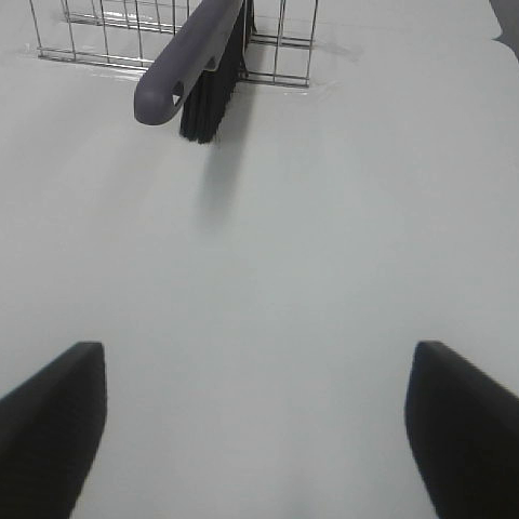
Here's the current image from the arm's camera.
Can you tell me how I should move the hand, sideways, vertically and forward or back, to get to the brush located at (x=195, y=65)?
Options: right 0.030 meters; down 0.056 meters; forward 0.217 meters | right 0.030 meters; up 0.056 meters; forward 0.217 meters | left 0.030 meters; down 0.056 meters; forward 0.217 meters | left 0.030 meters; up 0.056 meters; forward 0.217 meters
left 0.030 meters; up 0.056 meters; forward 0.217 meters

